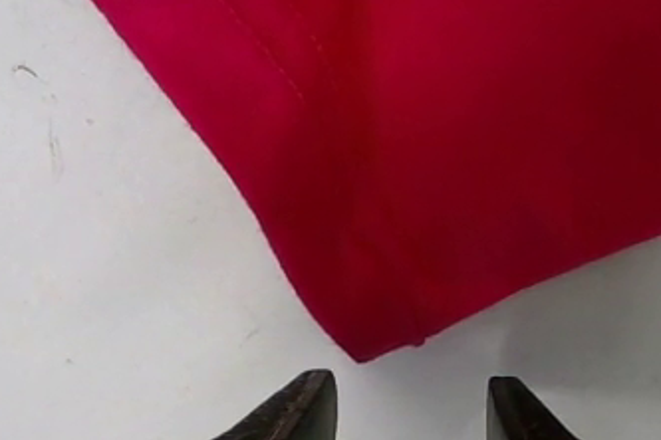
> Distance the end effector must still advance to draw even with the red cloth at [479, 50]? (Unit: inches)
1.0 in
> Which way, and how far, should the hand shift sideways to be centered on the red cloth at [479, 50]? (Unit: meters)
right: 0.012 m
